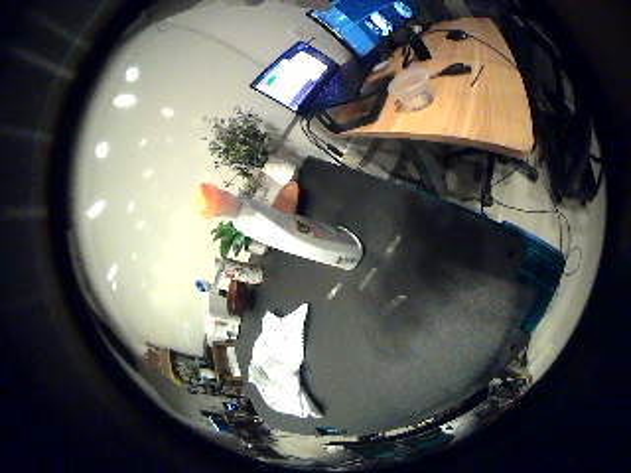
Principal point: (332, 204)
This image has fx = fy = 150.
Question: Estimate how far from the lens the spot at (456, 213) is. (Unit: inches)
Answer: 7.2 in

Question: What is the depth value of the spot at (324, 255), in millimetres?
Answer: 207 mm

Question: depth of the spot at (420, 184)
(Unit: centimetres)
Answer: 101.3 cm

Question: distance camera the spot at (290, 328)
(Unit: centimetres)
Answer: 28.3 cm

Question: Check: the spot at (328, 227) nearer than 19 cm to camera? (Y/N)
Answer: N

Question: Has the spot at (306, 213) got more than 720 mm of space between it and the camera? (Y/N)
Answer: N

